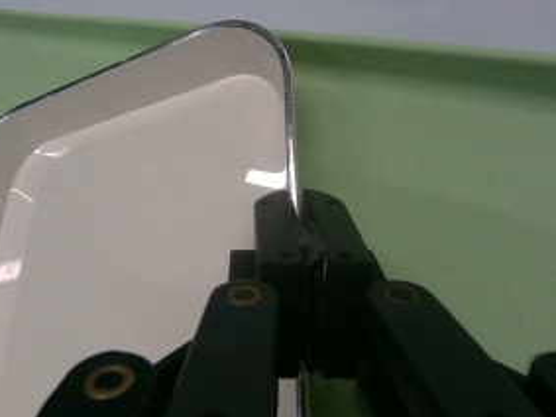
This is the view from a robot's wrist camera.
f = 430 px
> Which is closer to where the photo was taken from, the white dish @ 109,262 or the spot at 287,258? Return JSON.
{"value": "spot at 287,258"}
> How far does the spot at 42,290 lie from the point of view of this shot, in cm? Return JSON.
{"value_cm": 16.1}
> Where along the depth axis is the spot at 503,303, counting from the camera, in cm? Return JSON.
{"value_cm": 9.9}
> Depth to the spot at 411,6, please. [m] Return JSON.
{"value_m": 0.136}
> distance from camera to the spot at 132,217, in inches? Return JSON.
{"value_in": 6.1}
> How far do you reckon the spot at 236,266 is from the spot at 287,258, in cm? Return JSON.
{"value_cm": 1.3}
